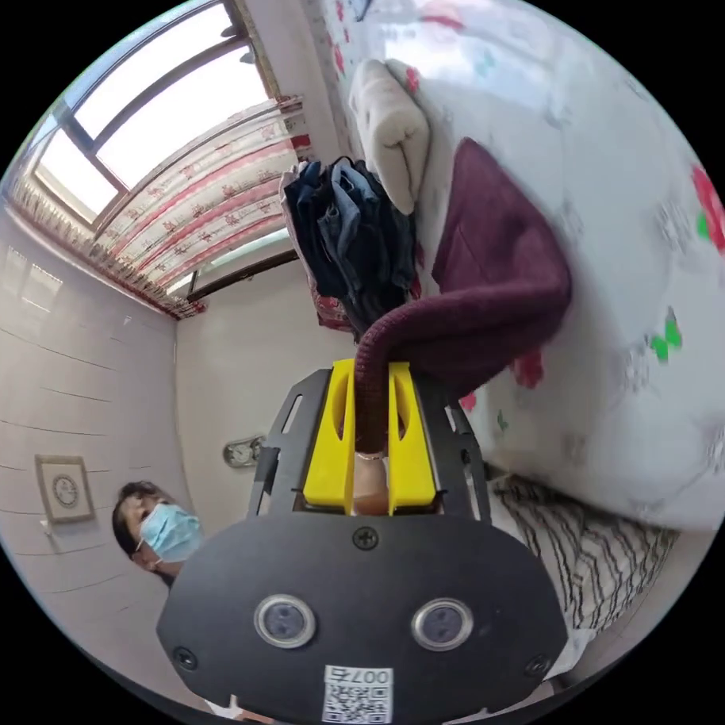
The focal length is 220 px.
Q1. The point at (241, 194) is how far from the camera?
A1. 4.3 feet

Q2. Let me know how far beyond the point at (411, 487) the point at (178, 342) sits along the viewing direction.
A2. 7.6 feet

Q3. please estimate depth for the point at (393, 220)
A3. 2.0 feet

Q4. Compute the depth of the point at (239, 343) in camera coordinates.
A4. 7.5 feet

